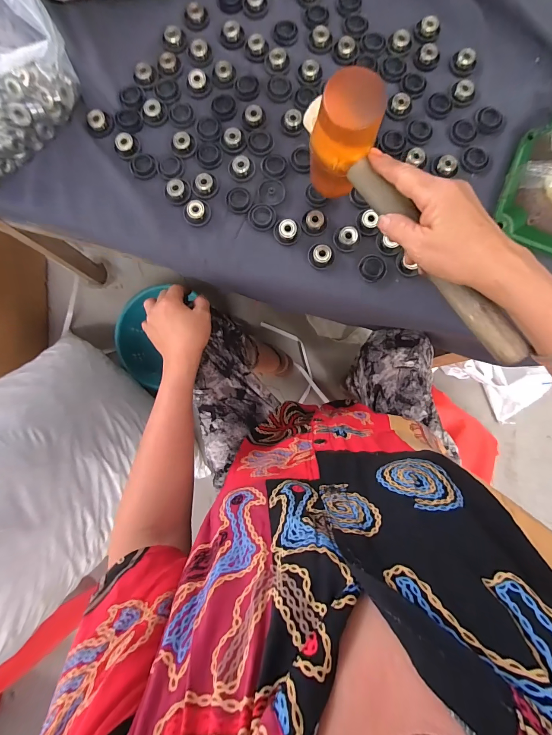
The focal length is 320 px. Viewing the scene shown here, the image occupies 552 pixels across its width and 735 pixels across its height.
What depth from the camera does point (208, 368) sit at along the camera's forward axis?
463mm

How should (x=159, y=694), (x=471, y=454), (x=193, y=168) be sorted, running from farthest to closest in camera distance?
(x=471, y=454), (x=193, y=168), (x=159, y=694)

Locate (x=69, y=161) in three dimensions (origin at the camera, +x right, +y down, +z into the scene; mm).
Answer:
(-263, -262, 403)

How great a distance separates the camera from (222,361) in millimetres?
467

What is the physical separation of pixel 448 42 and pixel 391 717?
669 millimetres

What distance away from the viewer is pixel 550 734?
0.126 m

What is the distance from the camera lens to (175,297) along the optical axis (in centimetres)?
42.7

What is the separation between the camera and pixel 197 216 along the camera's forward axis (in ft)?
1.293

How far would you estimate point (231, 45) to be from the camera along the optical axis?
420 millimetres

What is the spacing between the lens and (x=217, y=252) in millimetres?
404

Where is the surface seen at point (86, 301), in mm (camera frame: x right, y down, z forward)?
(-541, -189, 902)

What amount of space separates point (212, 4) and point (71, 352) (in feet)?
2.126

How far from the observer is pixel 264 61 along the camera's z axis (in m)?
0.416

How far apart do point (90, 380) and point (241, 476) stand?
470 millimetres

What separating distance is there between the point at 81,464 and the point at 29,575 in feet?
0.516

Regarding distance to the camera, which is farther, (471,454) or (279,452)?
(471,454)

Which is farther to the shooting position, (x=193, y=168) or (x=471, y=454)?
(x=471, y=454)

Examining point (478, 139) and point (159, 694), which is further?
point (478, 139)

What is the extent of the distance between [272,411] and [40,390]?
42.2cm

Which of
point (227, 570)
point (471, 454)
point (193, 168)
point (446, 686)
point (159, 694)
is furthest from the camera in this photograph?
point (471, 454)

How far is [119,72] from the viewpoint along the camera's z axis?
1.388 feet

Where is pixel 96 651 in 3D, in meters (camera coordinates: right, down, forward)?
(-0.127, 0.202, 0.225)

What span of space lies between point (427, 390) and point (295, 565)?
0.342 meters
